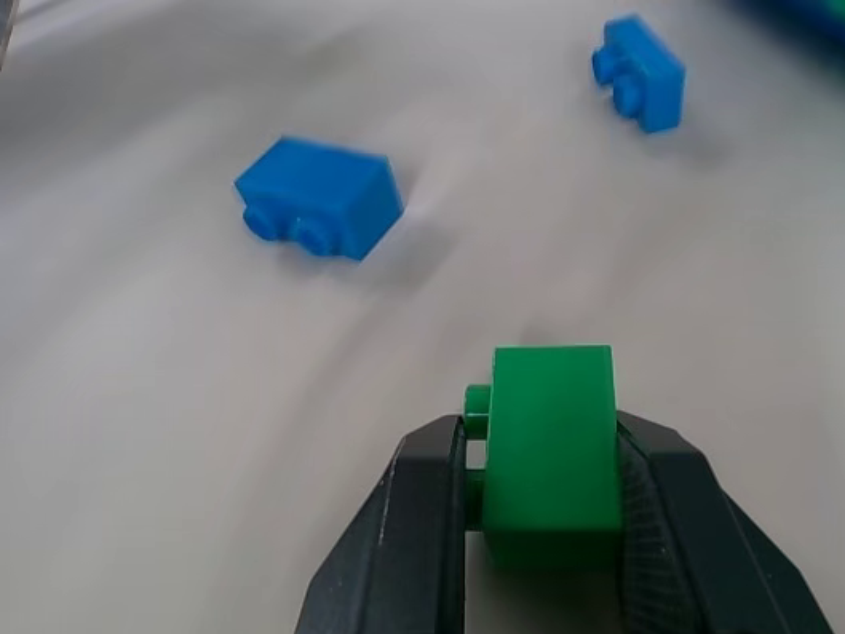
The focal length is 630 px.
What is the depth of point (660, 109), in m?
0.153
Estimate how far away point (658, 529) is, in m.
0.067
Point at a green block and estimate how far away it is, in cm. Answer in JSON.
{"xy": [551, 491], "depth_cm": 8.3}
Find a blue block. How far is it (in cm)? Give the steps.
Location: (325, 198)
Endpoints: (235, 182), (398, 216)
Size in the image = √((398 - 235)² + (216 - 182)²) = 167 px
True size ≈ 3.6 cm
Depth = focal length × true size / size in the image = 630 × 3.6 / 167 = 13.6 cm
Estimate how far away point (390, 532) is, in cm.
6.7
